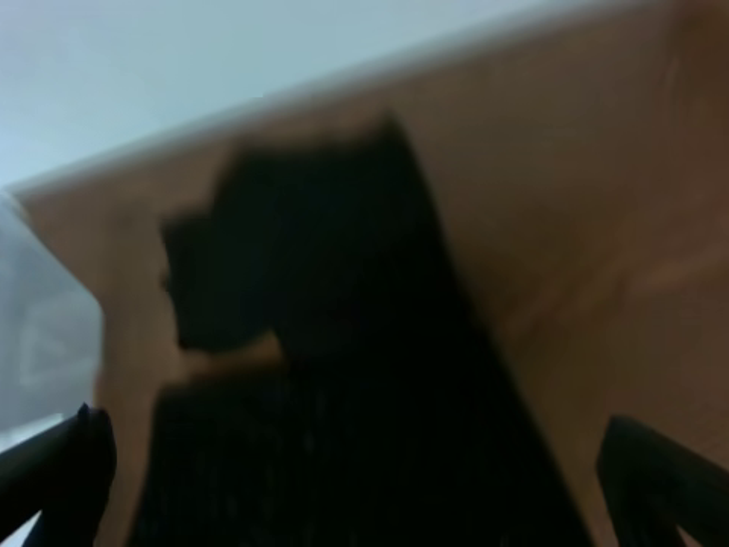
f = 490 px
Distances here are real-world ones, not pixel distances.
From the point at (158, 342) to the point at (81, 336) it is 7.5cm.
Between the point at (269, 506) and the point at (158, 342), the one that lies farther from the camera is the point at (158, 342).
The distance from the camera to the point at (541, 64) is 49.1cm.
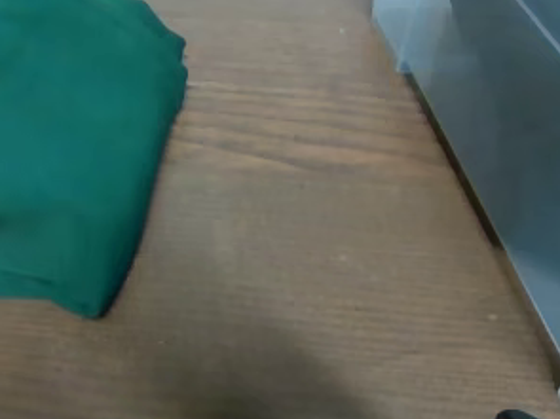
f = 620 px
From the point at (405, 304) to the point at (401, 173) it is 8.0cm.
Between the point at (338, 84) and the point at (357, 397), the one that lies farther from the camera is the point at (338, 84).
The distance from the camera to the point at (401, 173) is 32.5cm.
